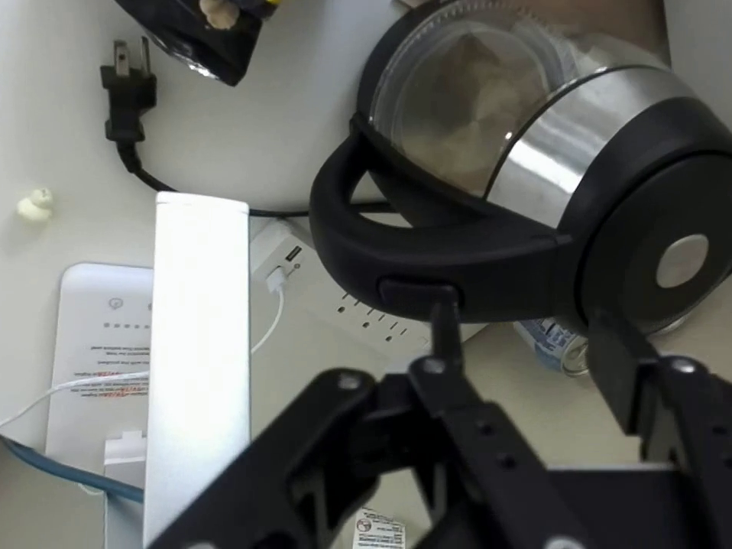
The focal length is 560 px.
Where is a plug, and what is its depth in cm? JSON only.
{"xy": [127, 81], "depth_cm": 30.5}
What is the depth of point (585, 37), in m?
0.273
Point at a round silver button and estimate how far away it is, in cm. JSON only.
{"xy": [683, 258], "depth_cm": 24.1}
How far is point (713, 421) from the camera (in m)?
0.098
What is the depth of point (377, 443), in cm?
11.7
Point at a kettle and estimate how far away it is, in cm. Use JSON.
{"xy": [585, 199], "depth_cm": 22.3}
